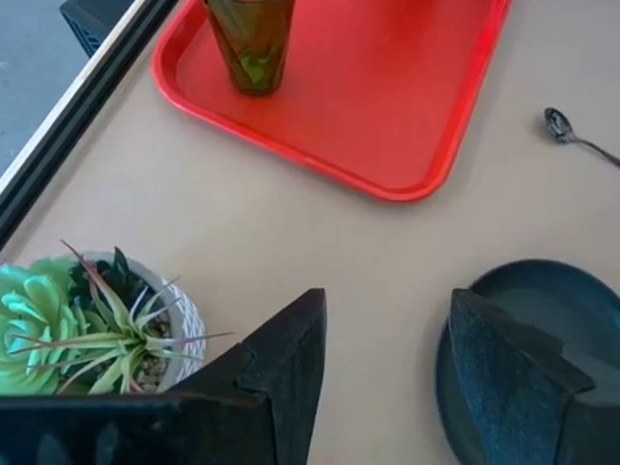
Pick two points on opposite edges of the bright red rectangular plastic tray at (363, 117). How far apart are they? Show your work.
True span ~ 35.6 cm
Opposite edges: (166, 96), (476, 96)
Apparent span = 476 - 166 = 310 px
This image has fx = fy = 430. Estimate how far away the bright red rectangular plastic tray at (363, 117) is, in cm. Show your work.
Depth = focal length * true span / apparent span = 430 * 35.6 / 310 = 49.4 cm
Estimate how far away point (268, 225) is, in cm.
45.7
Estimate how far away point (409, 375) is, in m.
0.440
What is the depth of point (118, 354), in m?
0.262
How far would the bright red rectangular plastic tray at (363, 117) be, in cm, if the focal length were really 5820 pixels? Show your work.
Depth = focal length * true span / apparent span = 5820 * 35.6 / 310 = 668.4 cm
